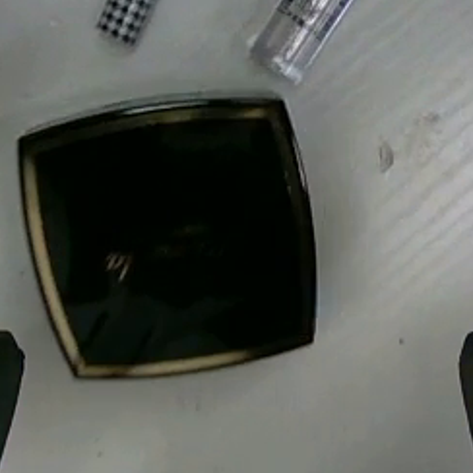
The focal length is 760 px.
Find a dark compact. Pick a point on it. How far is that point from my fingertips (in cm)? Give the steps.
Where the fingertips would meet: at (250, 349), depth ≈ 14.9 cm
Dark compact: at (169, 221), depth ≈ 17.7 cm
Ahead = object depth − fingertip depth = 17.7 − 14.9 = 2.8 cm
Right of the fingertips ≈ -2.0 cm
Down from the fingertips ≈ -2.7 cm
Total distance = √(ahead² + right² + down²) = √(2.8² + (-2.0)² + (-2.7)²) = 4.4 cm
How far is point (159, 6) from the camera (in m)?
0.178
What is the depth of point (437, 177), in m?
0.196
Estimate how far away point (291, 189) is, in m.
0.177
